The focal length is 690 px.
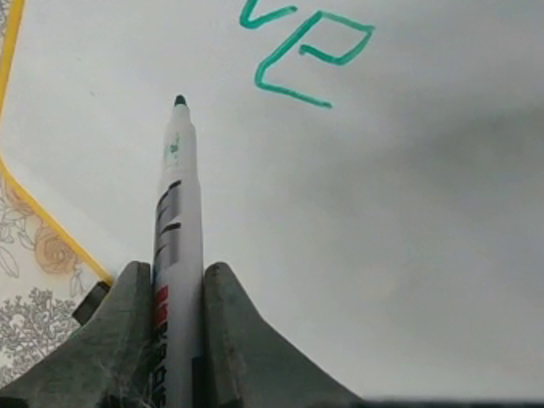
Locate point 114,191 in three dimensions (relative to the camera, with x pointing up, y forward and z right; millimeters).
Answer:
(6, 303, -71)

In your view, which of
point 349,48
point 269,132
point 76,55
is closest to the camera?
point 349,48

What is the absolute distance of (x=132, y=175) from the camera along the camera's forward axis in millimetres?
291

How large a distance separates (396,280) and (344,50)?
8.5cm

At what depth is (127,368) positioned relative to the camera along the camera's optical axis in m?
0.088

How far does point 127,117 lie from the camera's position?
271 millimetres

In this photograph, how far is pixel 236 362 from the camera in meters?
0.091

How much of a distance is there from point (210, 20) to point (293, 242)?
0.292ft

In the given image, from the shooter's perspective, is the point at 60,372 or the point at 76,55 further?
the point at 76,55

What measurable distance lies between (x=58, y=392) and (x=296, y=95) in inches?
6.25

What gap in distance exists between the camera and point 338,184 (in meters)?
0.235

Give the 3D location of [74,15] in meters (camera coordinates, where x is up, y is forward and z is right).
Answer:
(0.071, 0.252, -0.074)

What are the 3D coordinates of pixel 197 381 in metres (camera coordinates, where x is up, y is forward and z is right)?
(-0.028, 0.109, -0.012)

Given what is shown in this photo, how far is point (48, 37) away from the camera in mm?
266

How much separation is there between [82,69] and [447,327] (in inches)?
6.53

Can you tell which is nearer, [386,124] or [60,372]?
[60,372]

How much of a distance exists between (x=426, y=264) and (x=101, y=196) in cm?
15.0

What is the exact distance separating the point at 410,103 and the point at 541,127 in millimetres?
35

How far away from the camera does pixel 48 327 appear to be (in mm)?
380

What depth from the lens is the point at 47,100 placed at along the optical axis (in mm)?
290

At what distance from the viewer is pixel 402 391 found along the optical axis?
0.893 feet

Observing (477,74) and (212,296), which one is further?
(477,74)

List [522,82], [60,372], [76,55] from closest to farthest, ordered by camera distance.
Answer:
1. [60,372]
2. [522,82]
3. [76,55]
